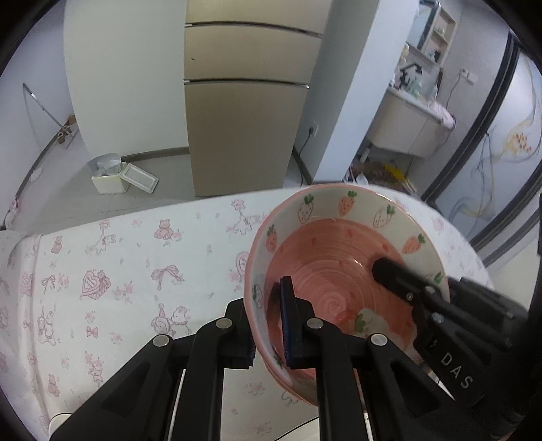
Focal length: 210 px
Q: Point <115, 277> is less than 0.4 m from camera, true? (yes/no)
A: Yes.
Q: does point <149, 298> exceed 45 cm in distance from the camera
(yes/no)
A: No.
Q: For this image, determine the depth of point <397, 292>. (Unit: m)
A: About 0.108 m.
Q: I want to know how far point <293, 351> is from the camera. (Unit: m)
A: About 0.066 m.
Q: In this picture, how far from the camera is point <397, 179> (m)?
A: About 1.734 m.
